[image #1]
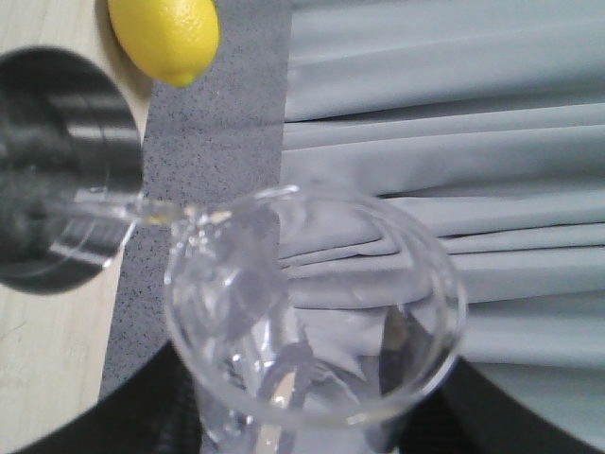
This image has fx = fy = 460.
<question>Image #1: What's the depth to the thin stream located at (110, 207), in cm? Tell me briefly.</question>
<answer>Its depth is about 12.5 cm.</answer>
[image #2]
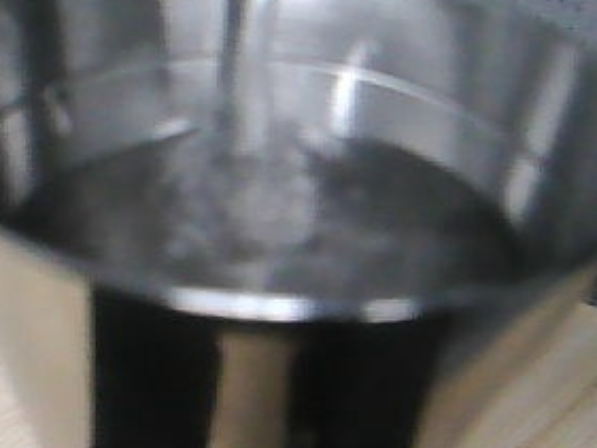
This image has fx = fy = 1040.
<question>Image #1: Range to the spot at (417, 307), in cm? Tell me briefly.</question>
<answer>The depth is 9.8 cm.</answer>
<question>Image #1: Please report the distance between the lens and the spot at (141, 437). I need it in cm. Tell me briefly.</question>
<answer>Estimated at 6.6 cm.</answer>
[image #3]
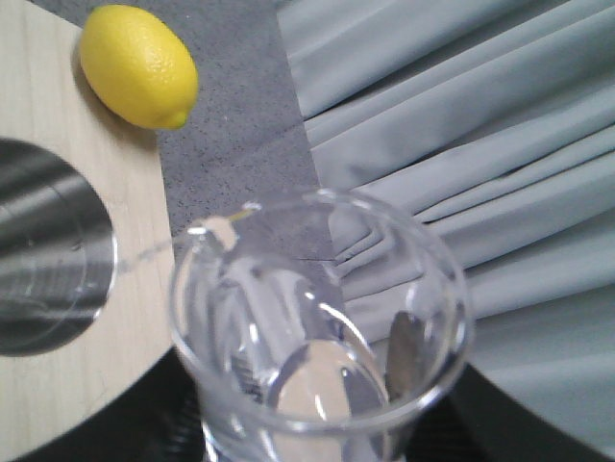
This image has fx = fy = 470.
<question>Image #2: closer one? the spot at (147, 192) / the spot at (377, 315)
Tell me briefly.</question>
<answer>The spot at (377, 315) is the nearer one.</answer>
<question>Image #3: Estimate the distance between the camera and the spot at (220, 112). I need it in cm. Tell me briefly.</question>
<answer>About 49.1 cm from the camera.</answer>
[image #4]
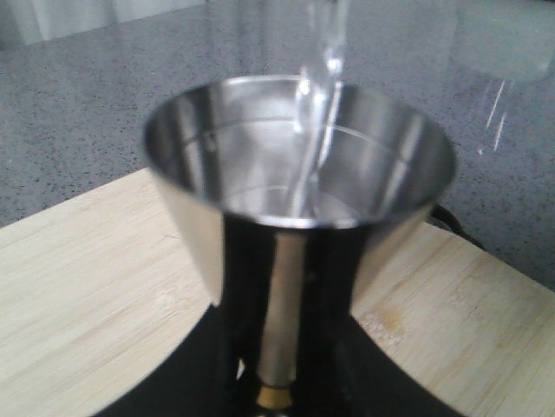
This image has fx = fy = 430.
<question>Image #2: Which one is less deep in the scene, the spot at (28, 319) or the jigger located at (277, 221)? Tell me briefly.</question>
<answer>Pretty sure it's the spot at (28, 319).</answer>
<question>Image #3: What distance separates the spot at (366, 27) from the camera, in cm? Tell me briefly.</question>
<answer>I'd estimate 64.2 cm.</answer>
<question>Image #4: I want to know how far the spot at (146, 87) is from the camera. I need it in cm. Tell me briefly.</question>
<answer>Approximately 43.2 cm.</answer>
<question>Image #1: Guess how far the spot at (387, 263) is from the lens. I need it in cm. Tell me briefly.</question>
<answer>Close to 11.4 cm.</answer>
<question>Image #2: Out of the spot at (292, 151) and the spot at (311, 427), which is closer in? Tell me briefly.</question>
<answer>The nearer one is the spot at (311, 427).</answer>
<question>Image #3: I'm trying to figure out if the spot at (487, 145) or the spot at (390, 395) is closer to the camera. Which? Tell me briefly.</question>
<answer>It's the spot at (390, 395).</answer>
